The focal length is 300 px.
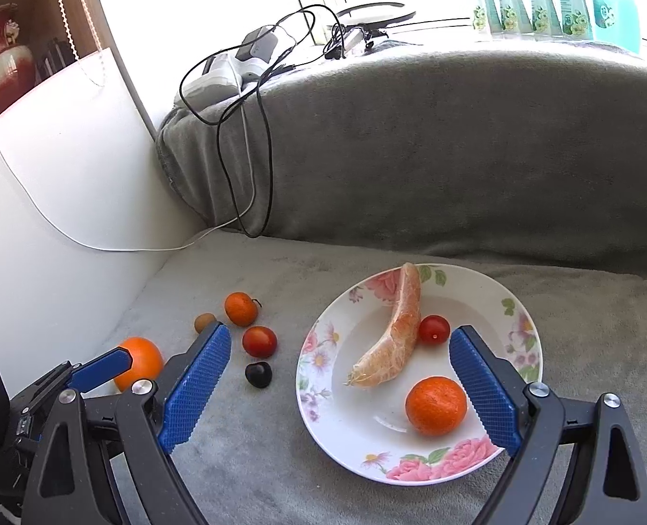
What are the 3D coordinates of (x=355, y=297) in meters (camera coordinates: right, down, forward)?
(0.027, 0.030, 0.253)

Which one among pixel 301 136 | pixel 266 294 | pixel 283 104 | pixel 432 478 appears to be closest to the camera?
pixel 432 478

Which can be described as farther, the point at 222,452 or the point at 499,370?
the point at 222,452

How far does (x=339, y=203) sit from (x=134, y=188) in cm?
34.8

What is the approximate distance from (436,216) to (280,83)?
212 mm

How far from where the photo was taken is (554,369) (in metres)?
0.163

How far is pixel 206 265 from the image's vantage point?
0.417m

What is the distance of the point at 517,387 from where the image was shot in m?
0.067

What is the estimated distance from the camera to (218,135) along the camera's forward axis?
1.116ft

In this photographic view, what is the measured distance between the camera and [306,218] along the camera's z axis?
379 millimetres

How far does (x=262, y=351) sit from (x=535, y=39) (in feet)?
2.170

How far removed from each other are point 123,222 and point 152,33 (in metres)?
0.342

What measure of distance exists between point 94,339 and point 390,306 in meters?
0.458

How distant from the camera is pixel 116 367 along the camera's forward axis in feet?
0.555

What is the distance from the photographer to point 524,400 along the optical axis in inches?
2.43

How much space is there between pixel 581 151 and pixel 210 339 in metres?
0.276

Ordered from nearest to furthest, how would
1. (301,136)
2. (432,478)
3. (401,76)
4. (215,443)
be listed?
(432,478), (401,76), (215,443), (301,136)

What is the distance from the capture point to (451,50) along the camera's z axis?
16.9cm

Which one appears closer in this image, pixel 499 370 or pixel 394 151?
pixel 499 370

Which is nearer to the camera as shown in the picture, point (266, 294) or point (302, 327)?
point (302, 327)

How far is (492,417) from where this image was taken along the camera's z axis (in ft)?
0.225

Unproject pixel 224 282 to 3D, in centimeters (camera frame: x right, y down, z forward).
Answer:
(-13.0, 2.7, 37.5)

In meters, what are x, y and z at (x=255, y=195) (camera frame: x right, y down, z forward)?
(-0.094, -0.092, 0.396)
